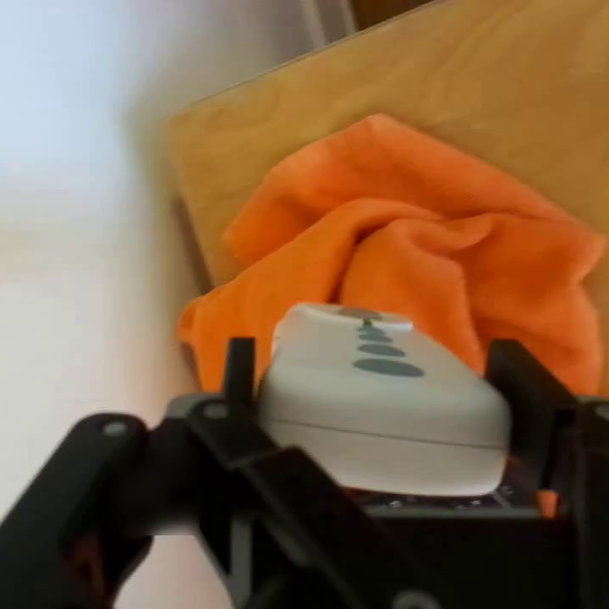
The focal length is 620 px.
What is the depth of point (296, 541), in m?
0.081
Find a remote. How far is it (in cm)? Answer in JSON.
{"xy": [386, 414], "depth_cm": 13.5}
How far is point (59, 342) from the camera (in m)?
0.425
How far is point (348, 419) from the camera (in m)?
0.135
